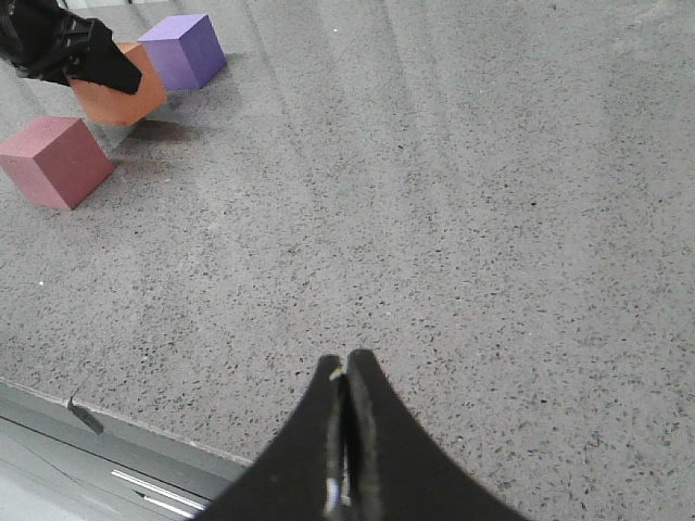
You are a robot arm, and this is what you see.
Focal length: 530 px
- From this vantage point, how far off is point (x=68, y=242)?
a) 24.0 centimetres b) 45.2 centimetres c) 12.8 centimetres
- b) 45.2 centimetres
- How far is point (x=188, y=84) from me, looking through this camera?
a) 61.2 centimetres b) 37.5 centimetres c) 23.0 centimetres d) 14.1 centimetres
- a) 61.2 centimetres
- Between point (x=125, y=265) and point (x=402, y=417), which is at greater depth?
a) point (x=402, y=417) b) point (x=125, y=265)
- b) point (x=125, y=265)
- Which one's further back, point (x=548, y=372) or point (x=369, y=187)?
a) point (x=548, y=372) b) point (x=369, y=187)
- b) point (x=369, y=187)
- Camera-to-point (x=609, y=408) range?
a) 197.1 centimetres b) 50.0 centimetres c) 25.2 centimetres d) 99.3 centimetres
- c) 25.2 centimetres
- Q: distance between point (x=548, y=372) and point (x=188, y=84)?
a) 35.1 centimetres b) 50.7 centimetres
- b) 50.7 centimetres
